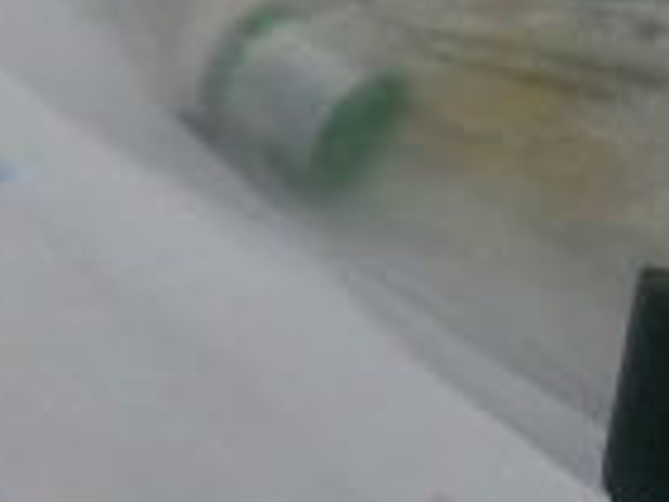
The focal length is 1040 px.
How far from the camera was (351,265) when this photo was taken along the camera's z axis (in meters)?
0.28

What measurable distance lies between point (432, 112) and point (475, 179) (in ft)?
0.07

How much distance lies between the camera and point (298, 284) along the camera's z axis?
0.26m

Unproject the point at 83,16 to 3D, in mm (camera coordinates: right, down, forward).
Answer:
(-83, -77, 336)

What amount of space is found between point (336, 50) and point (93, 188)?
74mm

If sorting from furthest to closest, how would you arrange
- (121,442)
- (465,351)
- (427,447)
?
(465,351)
(427,447)
(121,442)

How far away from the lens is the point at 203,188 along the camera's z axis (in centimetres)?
27.9

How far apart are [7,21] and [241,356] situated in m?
0.15

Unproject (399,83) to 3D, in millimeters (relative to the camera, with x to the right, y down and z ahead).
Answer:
(15, -42, 275)

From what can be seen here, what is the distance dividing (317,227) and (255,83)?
0.04 meters

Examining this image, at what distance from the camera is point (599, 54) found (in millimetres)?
261

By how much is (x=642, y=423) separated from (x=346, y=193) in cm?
18.0

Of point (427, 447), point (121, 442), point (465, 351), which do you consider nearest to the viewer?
point (121, 442)

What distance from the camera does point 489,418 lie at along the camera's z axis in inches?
9.66

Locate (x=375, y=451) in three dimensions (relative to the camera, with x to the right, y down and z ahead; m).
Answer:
(0.008, 0.042, 0.222)

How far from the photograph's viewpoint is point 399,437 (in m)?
0.23

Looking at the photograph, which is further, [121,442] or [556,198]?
[556,198]

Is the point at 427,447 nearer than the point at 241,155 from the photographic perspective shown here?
Yes

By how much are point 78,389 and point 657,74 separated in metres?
0.15

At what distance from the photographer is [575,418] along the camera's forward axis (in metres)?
0.26

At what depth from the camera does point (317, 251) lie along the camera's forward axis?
10.81 inches

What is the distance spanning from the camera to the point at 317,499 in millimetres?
203

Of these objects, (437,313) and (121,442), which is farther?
(437,313)
